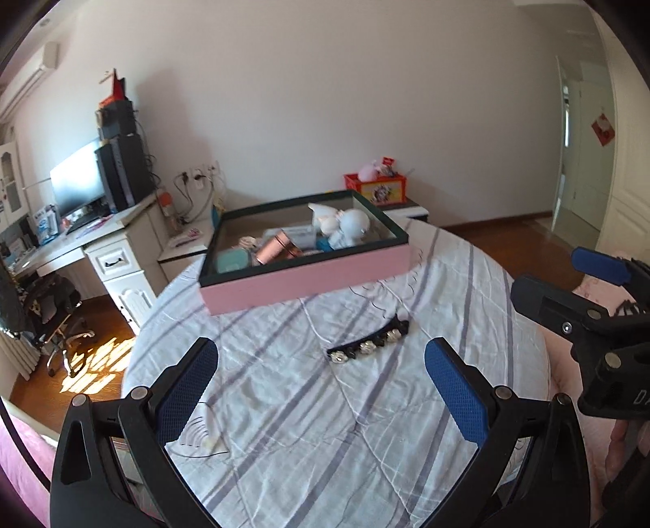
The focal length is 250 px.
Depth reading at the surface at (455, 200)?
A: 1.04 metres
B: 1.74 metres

B

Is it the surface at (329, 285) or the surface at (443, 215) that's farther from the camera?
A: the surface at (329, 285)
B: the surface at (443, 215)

B

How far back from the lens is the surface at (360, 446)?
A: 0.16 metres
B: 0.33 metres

A

